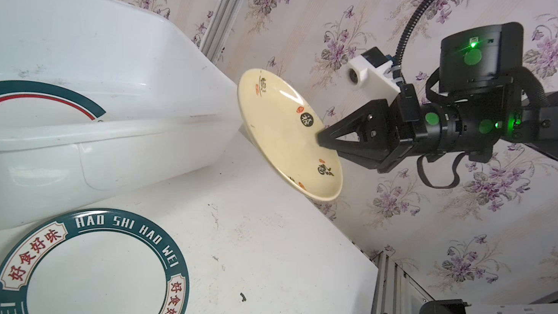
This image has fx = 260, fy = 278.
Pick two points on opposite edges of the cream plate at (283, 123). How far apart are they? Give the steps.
Actual span ≈ 15.2 cm
Opposite edges: (242, 75), (337, 195)
Span in the image = √((337 - 242)² + (195 - 75)²) = 153 px
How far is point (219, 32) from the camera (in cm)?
74.4
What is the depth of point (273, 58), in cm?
71.4
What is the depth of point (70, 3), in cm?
40.4
